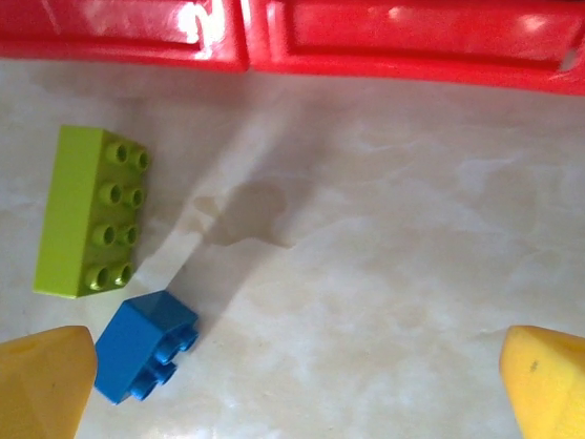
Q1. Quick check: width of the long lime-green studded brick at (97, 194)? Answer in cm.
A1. 3.5 centimeters

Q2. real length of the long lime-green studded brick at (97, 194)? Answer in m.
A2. 0.062 meters

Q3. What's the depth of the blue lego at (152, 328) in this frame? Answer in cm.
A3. 14.3 centimeters

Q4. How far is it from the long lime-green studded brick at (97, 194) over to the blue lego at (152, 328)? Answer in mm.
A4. 53 millimeters

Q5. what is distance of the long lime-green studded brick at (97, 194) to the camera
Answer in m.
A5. 0.154 meters

